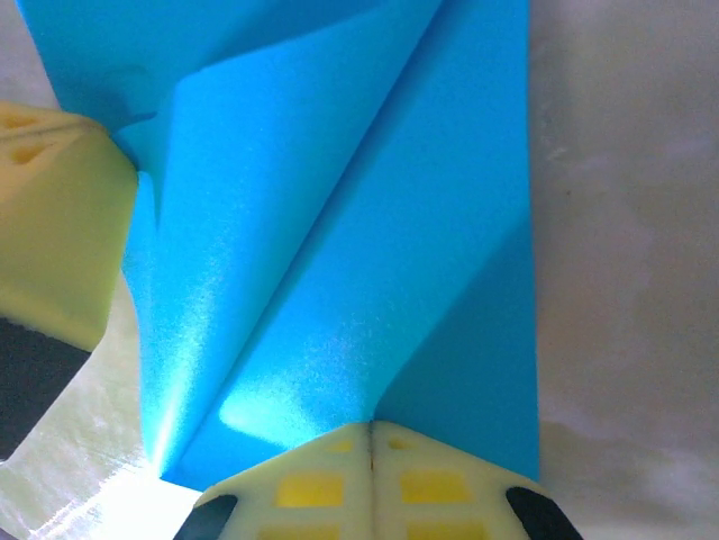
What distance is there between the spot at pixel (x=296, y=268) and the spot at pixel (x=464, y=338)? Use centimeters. 3.4 centimeters
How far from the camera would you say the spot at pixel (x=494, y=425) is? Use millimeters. 79 millimeters
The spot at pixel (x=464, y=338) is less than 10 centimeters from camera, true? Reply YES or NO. YES
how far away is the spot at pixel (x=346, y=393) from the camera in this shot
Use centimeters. 9.1 centimeters
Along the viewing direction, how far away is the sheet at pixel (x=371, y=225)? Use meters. 0.075 meters
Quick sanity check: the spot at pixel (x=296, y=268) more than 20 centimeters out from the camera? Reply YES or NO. NO
